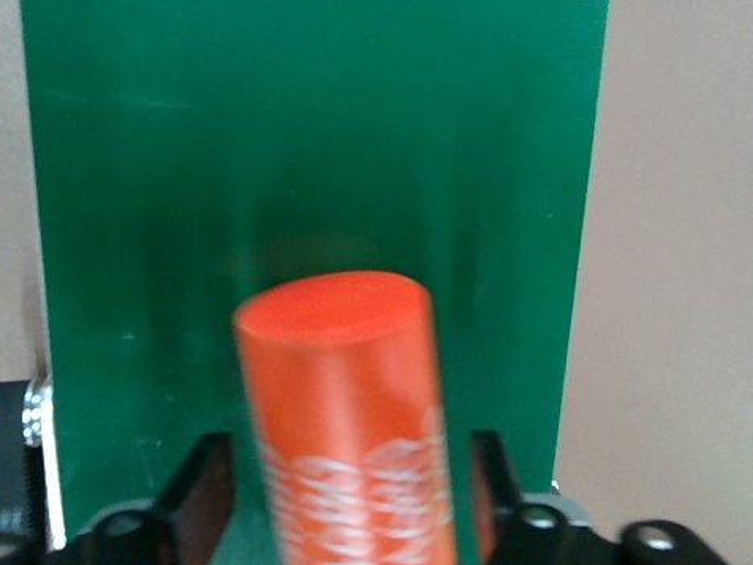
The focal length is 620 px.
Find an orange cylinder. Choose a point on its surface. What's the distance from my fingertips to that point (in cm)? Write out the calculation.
Where the fingertips would meet: pixel (352, 460), depth ≈ 16.4 cm
Orange cylinder: pixel (334, 347), depth ≈ 12.9 cm
Ahead = object depth − fingertip depth = 12.9 − 16.4 = -3.5 cm
Right of the fingertips ≈ -0.2 cm
Down from the fingertips ≈ -3.7 cm
Total distance = √(ahead² + right² + down²) = √((-3.5)² + (-0.2)² + (-3.7)²) = 5.1 cm
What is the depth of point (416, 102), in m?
0.162
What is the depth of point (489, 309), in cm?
18.2
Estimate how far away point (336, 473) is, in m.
0.133
